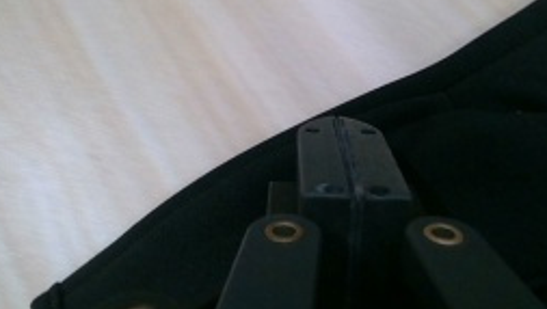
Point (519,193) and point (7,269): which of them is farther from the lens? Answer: Point (7,269).
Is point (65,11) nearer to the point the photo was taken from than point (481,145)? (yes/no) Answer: No.
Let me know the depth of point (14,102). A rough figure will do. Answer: 5 in.
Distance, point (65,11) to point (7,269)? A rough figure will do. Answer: 3 in.
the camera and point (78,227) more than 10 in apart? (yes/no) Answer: No.
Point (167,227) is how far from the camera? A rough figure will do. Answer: 4 in.
